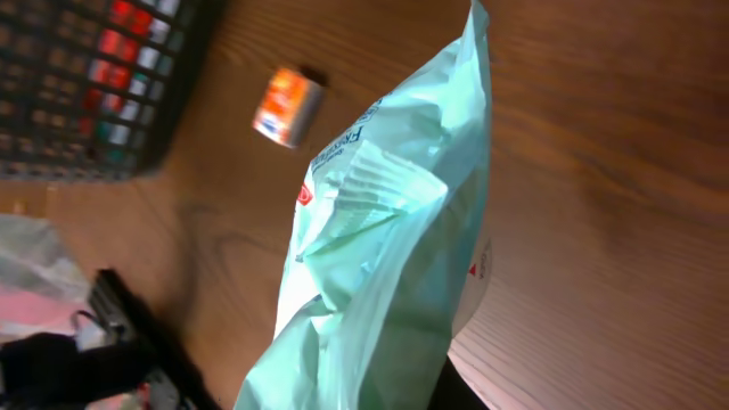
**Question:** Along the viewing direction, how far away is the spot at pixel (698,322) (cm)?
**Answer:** 21.5 cm

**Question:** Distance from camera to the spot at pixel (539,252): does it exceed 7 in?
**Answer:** yes

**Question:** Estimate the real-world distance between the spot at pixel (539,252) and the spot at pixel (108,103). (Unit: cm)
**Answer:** 51.9 cm

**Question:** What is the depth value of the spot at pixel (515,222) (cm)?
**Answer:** 27.7 cm

